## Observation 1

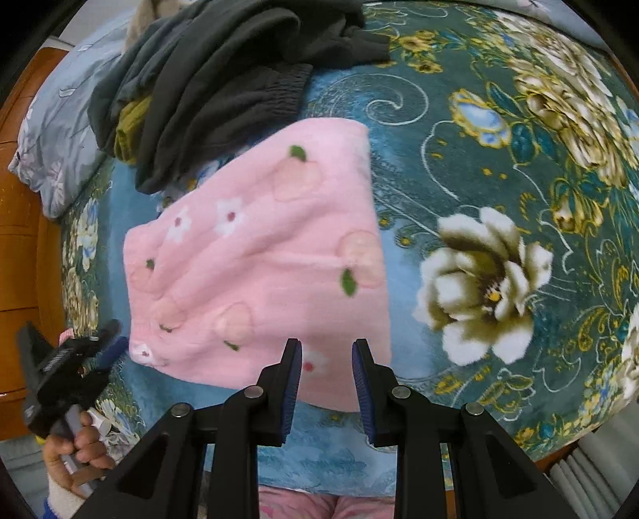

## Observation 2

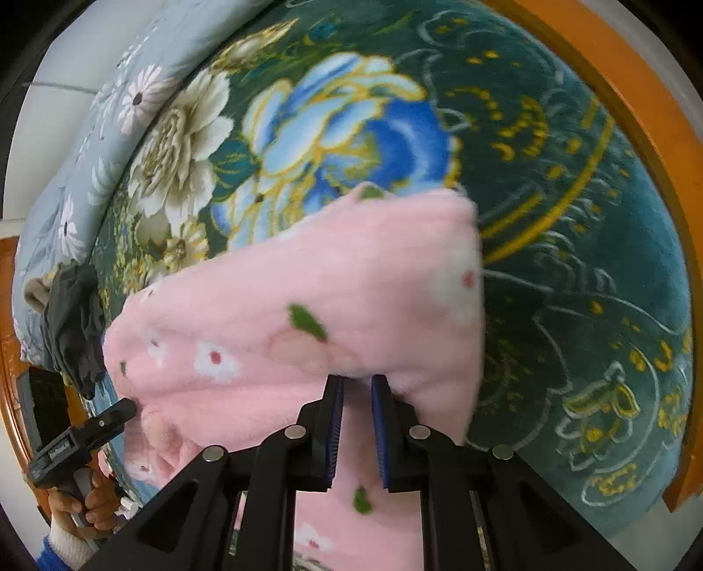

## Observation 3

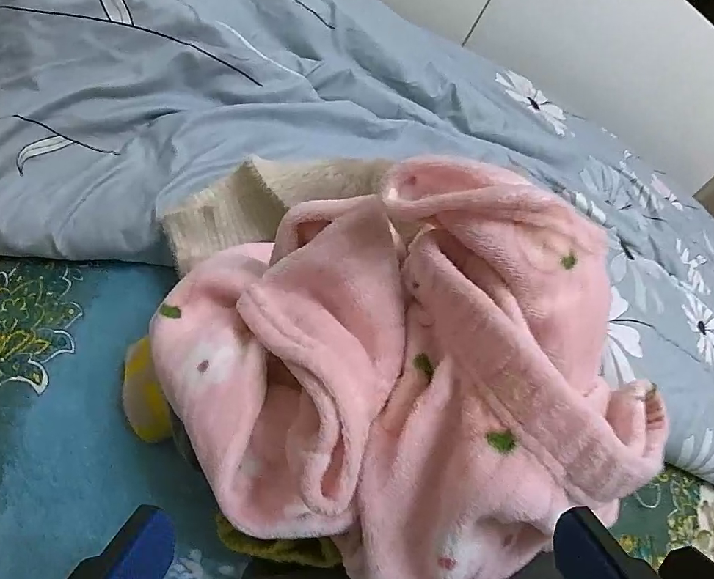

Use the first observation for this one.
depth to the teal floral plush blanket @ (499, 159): 7.3 inches
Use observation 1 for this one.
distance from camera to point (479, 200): 7.8 inches
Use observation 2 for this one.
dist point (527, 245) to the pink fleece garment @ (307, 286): 5.0 inches
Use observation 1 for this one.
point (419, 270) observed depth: 9.1 inches
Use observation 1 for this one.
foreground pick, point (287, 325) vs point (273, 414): point (273, 414)
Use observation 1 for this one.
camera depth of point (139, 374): 15.2 inches
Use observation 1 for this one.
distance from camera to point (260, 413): 2.9 inches
